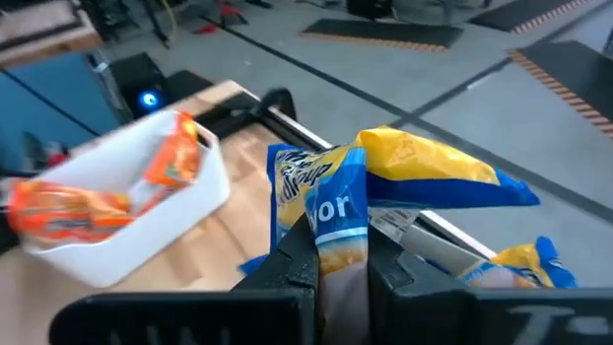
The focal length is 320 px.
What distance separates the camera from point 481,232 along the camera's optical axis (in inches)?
51.84

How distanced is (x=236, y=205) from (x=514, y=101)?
6.986 ft

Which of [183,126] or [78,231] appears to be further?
[183,126]

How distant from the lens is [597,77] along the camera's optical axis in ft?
6.602

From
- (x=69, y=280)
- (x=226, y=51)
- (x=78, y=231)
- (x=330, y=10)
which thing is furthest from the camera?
(x=330, y=10)

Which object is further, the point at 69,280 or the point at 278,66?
the point at 278,66

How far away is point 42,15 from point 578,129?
275.7cm

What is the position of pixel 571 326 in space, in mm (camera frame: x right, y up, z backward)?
(30, -18, -36)

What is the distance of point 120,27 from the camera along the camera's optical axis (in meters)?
4.229

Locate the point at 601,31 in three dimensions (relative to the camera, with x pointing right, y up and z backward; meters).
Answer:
(2.252, 1.079, -2.443)

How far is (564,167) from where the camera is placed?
1.505 metres

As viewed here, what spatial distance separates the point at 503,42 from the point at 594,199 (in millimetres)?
1693

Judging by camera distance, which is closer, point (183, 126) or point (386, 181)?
point (386, 181)

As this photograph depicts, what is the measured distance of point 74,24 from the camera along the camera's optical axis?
127.7 centimetres

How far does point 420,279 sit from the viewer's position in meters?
0.061

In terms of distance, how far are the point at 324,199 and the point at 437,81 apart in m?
2.443

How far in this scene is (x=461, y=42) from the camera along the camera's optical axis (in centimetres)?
265.6

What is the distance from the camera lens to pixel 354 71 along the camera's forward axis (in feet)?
8.367

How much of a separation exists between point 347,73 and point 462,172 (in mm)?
2591

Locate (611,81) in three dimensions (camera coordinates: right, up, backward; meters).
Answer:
(1.868, 0.558, -1.957)

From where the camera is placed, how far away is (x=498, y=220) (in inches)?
52.94

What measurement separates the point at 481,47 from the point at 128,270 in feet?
9.612

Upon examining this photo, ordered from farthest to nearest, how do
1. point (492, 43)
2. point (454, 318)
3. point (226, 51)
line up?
point (226, 51)
point (492, 43)
point (454, 318)
